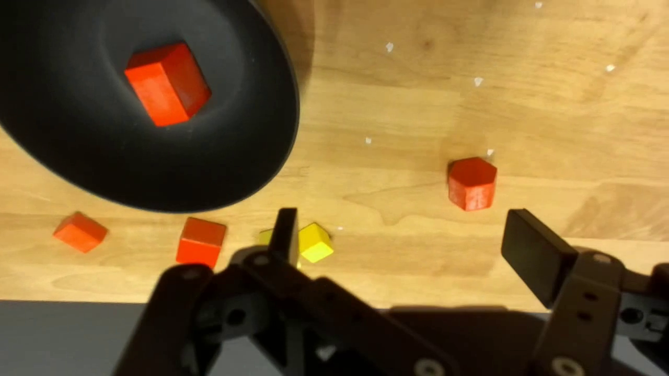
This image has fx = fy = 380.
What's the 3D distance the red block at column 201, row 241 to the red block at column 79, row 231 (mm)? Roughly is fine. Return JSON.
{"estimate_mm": 111}
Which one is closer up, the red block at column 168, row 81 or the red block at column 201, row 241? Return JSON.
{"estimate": "red block at column 168, row 81"}
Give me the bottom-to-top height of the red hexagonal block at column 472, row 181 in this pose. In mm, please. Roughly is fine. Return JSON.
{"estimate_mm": 37}
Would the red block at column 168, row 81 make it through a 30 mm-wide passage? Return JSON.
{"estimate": false}
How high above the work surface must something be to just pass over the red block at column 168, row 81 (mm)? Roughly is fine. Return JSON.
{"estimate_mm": 39}
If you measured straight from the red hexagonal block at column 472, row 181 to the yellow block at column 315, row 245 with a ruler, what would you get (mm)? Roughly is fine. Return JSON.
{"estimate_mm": 155}
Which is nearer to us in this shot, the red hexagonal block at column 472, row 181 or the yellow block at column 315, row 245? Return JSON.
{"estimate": "red hexagonal block"}
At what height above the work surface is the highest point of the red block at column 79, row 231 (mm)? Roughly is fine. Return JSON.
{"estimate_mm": 20}
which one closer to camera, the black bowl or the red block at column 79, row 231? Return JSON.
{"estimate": "black bowl"}
